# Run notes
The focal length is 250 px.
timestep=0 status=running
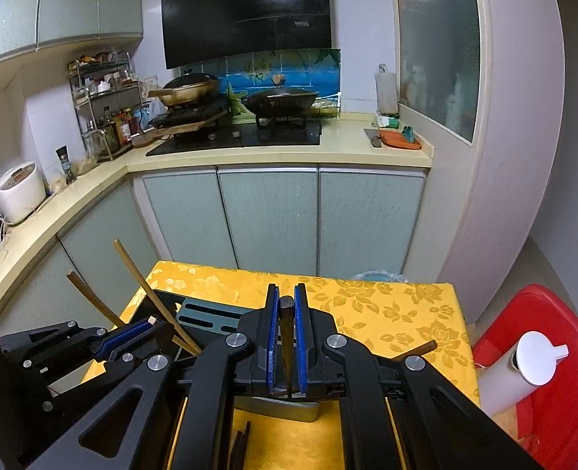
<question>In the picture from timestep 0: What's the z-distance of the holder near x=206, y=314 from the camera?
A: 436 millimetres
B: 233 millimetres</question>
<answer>B: 233 millimetres</answer>
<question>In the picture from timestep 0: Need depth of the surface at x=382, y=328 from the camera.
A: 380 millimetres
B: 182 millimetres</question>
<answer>A: 380 millimetres</answer>
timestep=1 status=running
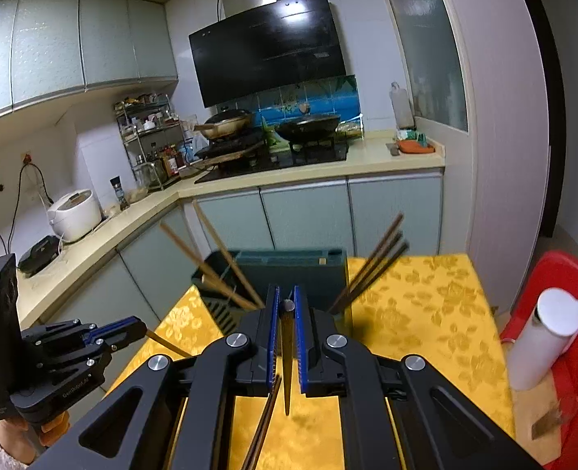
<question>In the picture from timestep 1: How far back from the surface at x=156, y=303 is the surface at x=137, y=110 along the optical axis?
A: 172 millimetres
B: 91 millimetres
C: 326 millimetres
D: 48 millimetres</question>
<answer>A: 172 millimetres</answer>
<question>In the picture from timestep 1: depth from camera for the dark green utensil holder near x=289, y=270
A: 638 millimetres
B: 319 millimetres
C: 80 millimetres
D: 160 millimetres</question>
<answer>B: 319 millimetres</answer>
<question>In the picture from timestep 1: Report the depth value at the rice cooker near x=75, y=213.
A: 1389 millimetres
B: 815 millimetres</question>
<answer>B: 815 millimetres</answer>
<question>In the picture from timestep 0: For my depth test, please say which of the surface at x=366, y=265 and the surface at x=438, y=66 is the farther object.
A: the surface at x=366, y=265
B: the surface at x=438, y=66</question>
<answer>A: the surface at x=366, y=265</answer>
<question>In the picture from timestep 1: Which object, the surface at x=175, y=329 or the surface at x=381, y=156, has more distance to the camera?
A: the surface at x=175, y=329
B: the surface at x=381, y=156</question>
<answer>B: the surface at x=381, y=156</answer>
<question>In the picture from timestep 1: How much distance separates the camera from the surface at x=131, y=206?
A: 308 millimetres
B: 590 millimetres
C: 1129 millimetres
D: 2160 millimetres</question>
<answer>C: 1129 millimetres</answer>
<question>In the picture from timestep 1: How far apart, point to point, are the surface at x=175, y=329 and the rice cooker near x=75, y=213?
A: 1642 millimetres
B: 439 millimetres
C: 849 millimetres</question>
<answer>C: 849 millimetres</answer>
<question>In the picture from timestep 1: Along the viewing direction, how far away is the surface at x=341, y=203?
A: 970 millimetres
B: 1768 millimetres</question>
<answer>A: 970 millimetres</answer>
